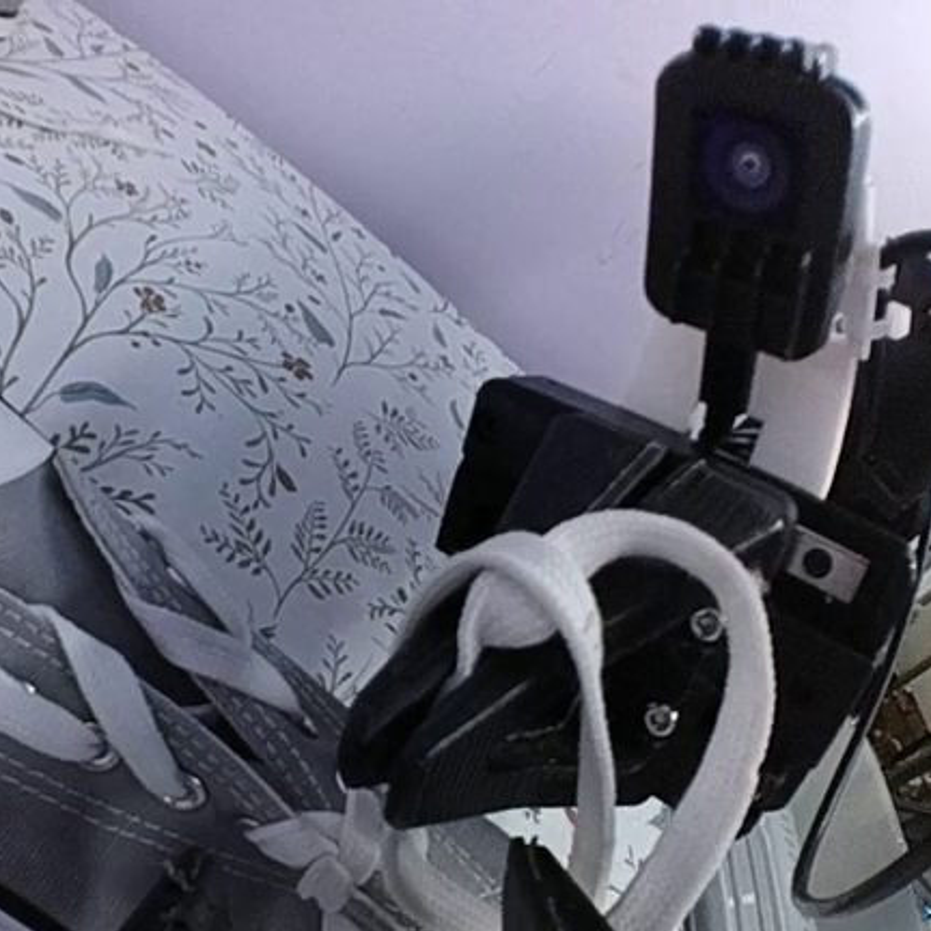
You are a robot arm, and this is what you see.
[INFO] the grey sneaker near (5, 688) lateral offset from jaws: left 56 mm
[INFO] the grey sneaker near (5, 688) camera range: 103 mm
